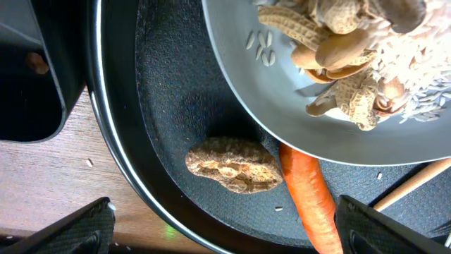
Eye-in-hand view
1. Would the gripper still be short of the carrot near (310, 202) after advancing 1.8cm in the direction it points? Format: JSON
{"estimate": true}
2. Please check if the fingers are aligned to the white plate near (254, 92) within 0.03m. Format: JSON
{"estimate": false}
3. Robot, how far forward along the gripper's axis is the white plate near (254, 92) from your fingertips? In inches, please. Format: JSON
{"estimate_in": 1.4}
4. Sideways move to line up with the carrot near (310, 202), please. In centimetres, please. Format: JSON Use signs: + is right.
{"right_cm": 5.3}
